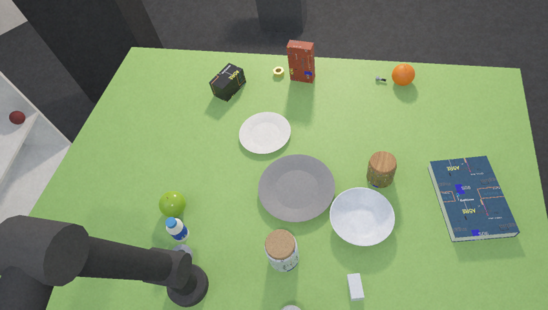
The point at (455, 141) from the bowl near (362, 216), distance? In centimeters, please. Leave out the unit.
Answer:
41.2
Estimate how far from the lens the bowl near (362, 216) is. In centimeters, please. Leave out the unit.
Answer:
109.1
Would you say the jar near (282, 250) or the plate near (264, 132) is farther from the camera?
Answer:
plate
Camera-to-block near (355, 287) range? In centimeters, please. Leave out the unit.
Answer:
95.9
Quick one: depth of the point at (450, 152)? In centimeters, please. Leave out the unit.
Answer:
117.8
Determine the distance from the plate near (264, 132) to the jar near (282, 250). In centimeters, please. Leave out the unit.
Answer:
48.3
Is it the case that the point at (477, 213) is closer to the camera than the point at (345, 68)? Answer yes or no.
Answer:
Yes.
